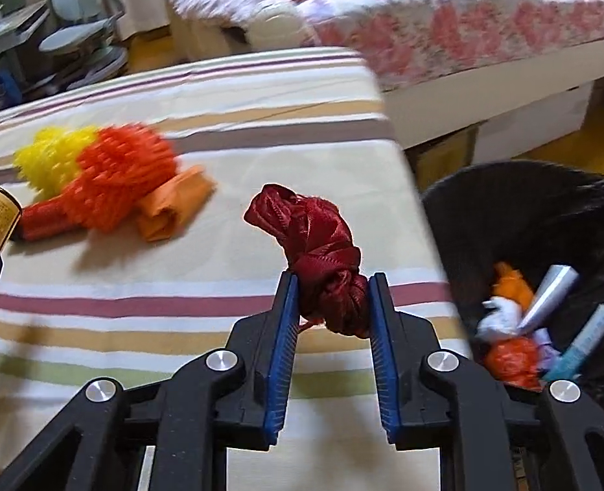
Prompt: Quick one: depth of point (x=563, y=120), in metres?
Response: approximately 1.153 m

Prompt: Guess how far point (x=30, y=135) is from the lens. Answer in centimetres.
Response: approximately 34.9 cm

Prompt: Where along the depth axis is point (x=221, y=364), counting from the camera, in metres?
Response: approximately 0.082 m

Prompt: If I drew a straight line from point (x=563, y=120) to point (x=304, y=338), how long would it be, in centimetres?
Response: approximately 143.0 cm

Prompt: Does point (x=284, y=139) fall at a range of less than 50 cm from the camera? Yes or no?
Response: yes

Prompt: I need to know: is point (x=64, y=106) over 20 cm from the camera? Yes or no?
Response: yes

